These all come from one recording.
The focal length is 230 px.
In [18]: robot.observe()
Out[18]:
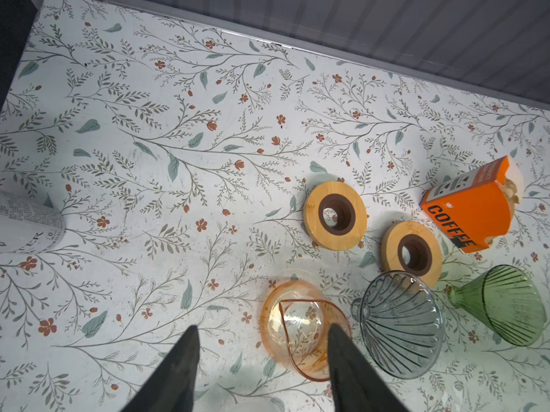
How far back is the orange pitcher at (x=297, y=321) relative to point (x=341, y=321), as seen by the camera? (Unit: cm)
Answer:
6.7 cm
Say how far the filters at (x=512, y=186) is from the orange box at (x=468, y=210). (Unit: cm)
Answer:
5.7 cm
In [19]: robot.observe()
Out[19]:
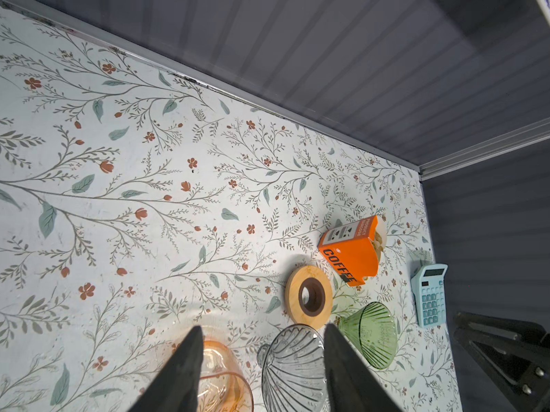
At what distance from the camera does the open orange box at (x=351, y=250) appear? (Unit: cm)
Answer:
42.2 cm
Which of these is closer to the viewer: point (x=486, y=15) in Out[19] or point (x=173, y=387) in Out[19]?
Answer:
point (x=173, y=387) in Out[19]
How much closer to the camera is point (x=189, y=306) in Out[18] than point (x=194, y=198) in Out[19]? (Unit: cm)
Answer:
5.9 cm
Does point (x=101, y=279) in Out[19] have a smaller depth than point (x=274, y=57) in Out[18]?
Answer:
yes
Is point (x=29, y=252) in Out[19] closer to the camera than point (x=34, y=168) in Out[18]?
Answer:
yes
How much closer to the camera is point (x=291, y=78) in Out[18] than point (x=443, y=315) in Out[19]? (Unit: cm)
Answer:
21.4 cm
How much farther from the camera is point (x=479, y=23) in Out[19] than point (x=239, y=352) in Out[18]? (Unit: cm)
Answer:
7.4 cm
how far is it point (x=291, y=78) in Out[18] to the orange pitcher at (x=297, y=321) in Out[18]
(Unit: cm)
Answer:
37.9 cm
